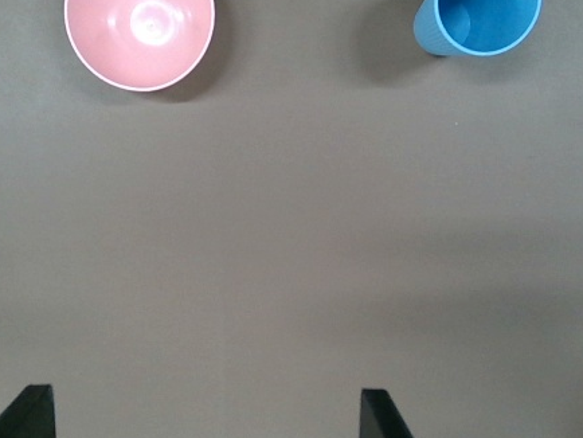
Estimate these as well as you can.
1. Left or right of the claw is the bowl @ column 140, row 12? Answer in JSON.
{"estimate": "left"}
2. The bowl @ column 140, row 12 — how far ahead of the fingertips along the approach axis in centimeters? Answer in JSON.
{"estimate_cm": 36.4}
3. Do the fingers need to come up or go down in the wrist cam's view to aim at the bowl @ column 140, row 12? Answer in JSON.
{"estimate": "up"}
